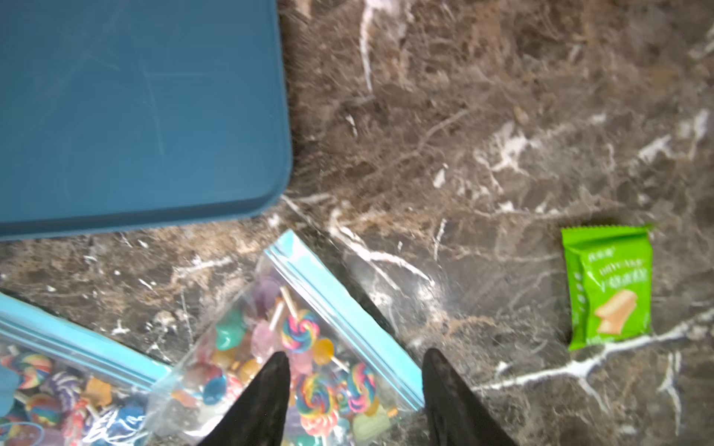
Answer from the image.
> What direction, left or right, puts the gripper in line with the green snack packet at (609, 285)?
right
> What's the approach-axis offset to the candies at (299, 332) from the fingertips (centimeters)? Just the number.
5.7
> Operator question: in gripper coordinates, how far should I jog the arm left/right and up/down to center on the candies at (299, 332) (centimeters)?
3.8 to the left / 5.1 down
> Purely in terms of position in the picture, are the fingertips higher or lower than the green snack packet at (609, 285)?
lower
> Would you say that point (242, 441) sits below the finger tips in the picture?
yes
